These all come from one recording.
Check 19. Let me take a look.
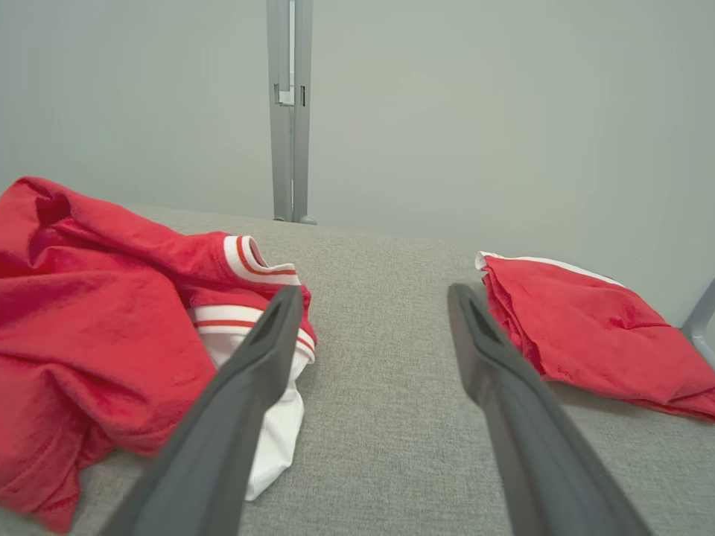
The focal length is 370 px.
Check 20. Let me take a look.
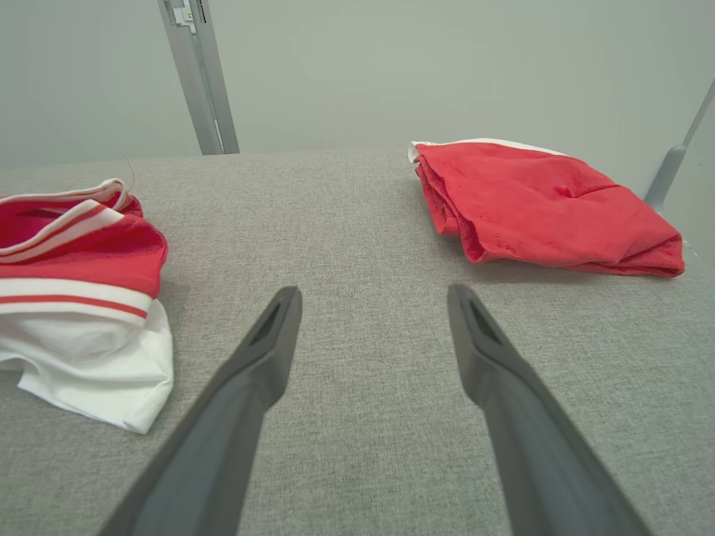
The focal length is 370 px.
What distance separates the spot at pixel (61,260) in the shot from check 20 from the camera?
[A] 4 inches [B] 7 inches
[B]
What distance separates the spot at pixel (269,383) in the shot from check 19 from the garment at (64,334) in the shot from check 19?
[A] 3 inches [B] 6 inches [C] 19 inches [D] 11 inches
[B]
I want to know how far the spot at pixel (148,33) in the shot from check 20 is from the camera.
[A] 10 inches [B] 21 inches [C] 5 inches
[B]
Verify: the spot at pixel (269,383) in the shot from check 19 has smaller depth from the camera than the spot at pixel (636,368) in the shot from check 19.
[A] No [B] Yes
[B]
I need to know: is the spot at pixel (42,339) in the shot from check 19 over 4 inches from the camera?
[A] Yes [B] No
[A]
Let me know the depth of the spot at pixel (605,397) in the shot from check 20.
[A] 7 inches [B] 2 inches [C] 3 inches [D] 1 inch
[A]
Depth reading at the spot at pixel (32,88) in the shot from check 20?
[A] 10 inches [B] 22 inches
[B]
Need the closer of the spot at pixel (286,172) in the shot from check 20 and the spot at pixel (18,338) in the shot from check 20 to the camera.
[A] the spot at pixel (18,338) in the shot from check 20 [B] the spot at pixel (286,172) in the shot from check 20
[A]
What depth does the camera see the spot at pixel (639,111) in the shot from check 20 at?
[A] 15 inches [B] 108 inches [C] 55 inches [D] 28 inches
[D]
